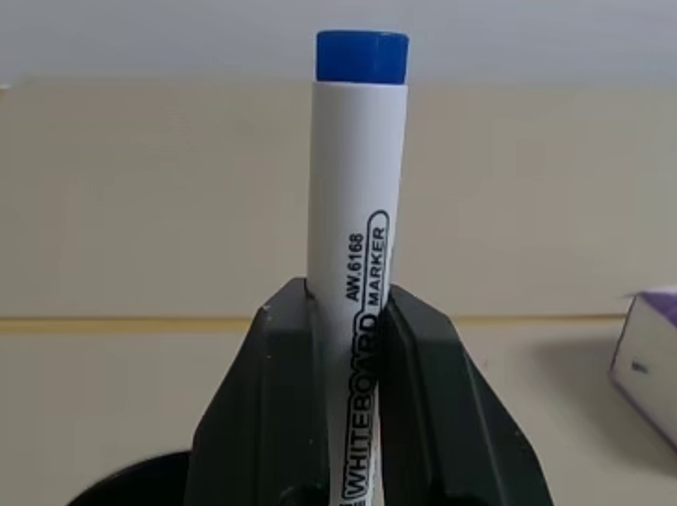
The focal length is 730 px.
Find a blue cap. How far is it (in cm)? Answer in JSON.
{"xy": [351, 54], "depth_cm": 10.5}
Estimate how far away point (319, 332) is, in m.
0.110
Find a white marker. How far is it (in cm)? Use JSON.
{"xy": [360, 95], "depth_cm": 10.6}
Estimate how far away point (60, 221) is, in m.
0.576
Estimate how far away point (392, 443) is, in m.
0.107
